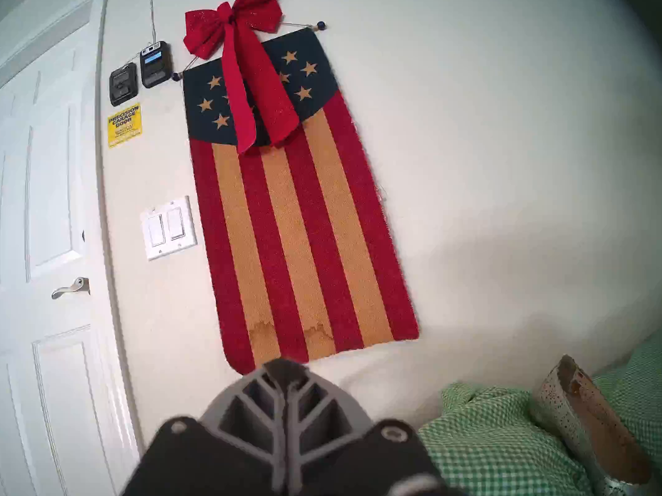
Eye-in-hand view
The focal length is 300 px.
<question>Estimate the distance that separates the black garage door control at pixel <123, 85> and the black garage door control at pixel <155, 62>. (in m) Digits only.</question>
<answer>0.103</answer>
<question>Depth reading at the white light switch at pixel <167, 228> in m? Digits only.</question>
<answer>0.625</answer>
